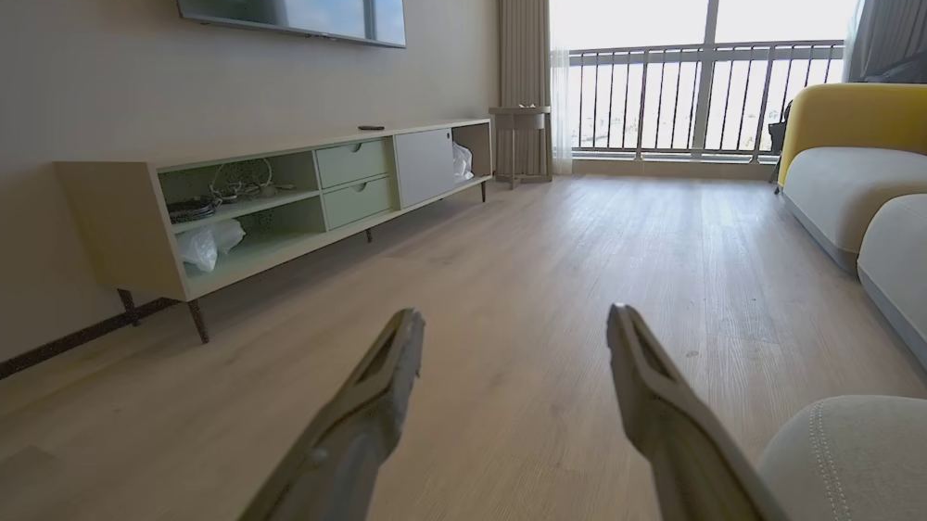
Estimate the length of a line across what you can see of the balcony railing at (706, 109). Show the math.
True size: about 73.8 cm
Edges: (705, 51), (708, 153)
Apparent size = sqrt((708 - 705)^2 + (153 - 51)^2) = 102 px
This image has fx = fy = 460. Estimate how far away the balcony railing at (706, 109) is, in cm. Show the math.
Depth = focal length * true size / apparent size = 460 * 73.8 / 102 = 332.8 cm
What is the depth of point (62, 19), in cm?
115.2
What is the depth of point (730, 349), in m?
1.162
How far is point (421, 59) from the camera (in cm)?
265.8
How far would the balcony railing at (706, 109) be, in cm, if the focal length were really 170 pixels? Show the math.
Depth = focal length * true size / apparent size = 170 * 73.8 / 102 = 123.0 cm
